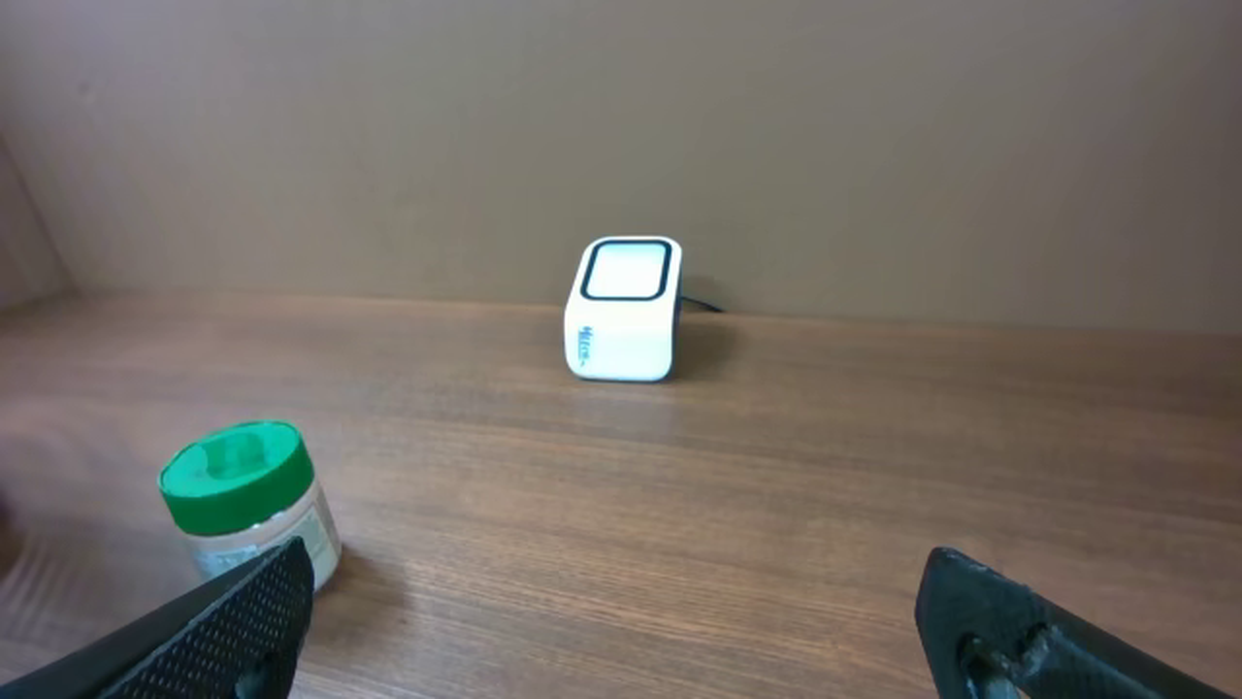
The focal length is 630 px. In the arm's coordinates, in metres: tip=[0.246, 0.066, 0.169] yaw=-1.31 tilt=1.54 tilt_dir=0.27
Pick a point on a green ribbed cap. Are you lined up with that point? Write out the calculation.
Green ribbed cap: at (235, 478)
Going straight down, the gripper lands: below the picture
Offset right in the picture ≈ -0.189 m
Offset up in the picture ≈ 0.166 m
Picture right, in the arm's axes = (cos(yaw), sin(yaw)) = (cos(-1.31), sin(-1.31)) = (0.258, -0.966)
Picture up, in the arm's axes = (-sin(yaw), cos(yaw)) = (0.966, 0.258)
Move = offset right * picture right + offset up * picture up = -0.189 * (0.258, -0.966) + 0.166 * (0.966, 0.258) = (0.112, 0.225) m
Goal = tip + move = (0.246, 0.066) + (0.112, 0.225) = (0.358, 0.291) m
Length of the move = sqrt(0.112^2 + 0.225^2) = 0.251 m
Lined up (within 0.02 m)? 0.251 >= 0.02, so no
